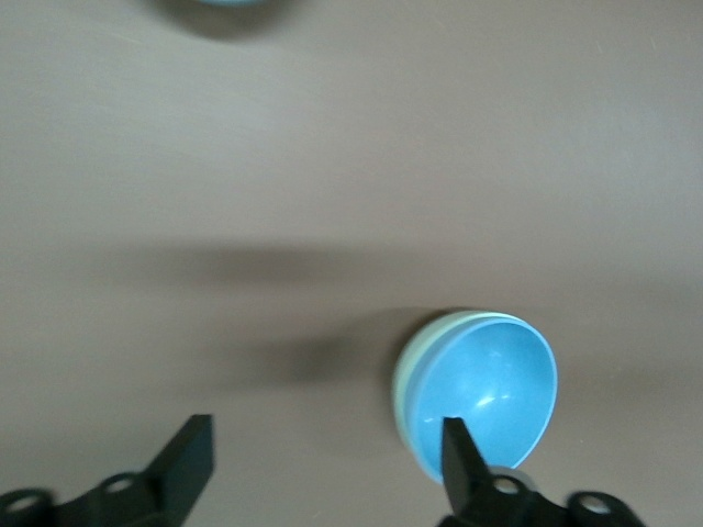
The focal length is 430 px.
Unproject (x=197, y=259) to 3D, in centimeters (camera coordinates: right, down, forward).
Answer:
(-11.4, -0.6, 30.8)

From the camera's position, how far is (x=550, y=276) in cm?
39.9

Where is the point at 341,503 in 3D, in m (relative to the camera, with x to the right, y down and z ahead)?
(-0.013, 0.215, 0.387)

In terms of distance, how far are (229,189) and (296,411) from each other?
18.8 centimetres

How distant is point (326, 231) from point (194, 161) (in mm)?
106

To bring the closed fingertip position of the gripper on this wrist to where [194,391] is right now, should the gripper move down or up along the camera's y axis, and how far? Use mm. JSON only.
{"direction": "down", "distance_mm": 33}

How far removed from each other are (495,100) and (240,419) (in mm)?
333

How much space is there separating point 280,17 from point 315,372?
0.27 metres

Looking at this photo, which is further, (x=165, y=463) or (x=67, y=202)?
(x=67, y=202)

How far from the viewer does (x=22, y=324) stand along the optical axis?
0.28 meters

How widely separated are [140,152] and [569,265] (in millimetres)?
375

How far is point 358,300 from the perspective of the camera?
1.147ft

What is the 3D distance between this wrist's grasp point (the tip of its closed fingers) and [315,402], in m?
0.20

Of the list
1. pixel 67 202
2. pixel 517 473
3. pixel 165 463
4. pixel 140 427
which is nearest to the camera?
pixel 165 463

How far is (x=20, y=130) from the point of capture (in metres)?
0.26

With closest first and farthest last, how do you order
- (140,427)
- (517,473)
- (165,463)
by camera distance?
(165,463), (140,427), (517,473)

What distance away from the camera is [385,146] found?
1.079ft

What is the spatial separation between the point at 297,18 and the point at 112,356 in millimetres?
273

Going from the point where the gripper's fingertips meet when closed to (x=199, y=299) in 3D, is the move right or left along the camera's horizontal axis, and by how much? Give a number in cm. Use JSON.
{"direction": "left", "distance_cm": 10.5}

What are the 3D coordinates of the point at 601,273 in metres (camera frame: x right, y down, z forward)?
(0.242, 0.006, 0.415)

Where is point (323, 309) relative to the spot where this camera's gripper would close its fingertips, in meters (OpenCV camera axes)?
(-0.015, -0.029, 0.178)

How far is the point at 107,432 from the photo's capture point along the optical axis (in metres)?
0.32

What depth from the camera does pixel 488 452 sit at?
0.35 metres

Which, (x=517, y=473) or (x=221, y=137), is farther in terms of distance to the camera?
(x=517, y=473)

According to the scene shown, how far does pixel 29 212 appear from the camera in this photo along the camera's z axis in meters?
0.27

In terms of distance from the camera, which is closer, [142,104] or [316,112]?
[142,104]

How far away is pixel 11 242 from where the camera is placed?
27.4 centimetres
